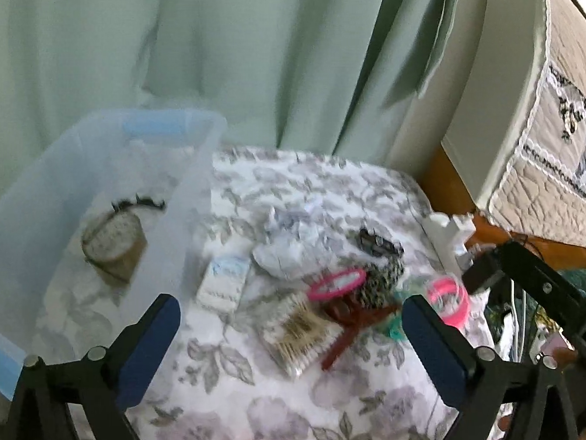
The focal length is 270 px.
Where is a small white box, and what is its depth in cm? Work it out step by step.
Location: (222, 280)
Opposite edges: (202, 276), (242, 289)
Size in pixels = sqrt((242 - 202)^2 + (289 - 276)^2) = 42 px
Real size ≈ 4.8 cm
Distance from the camera = focal length * real size / size in pixels = 270 * 4.8 / 42 = 30.9 cm
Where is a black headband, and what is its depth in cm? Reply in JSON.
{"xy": [141, 202], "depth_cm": 31.5}
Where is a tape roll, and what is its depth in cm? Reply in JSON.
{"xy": [115, 243], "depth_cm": 26.4}
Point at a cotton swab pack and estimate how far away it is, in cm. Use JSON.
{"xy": [294, 333], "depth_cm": 26.0}
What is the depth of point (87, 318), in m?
0.242
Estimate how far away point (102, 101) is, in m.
0.356
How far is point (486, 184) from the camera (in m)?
0.353
